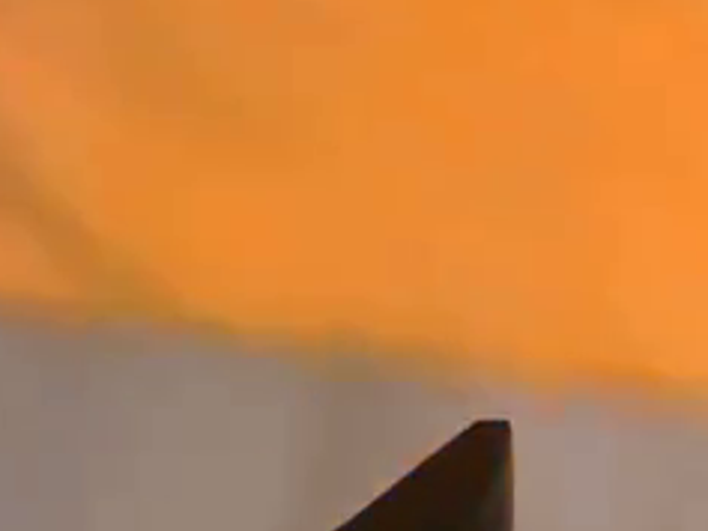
Find the depth of the surface at (156, 395). 24.4 centimeters.
Let me know the depth of the surface at (118, 466). 24.5 centimeters.
Give me the depth of the surface at (195, 28). 23.9 centimeters.
Say the depth of the surface at (207, 88). 24.0 centimeters.
How far is the surface at (637, 413) from me, looking through this camera? 24.6 centimeters.
Estimate the camera's range to the surface at (4, 49). 23.9 centimeters.
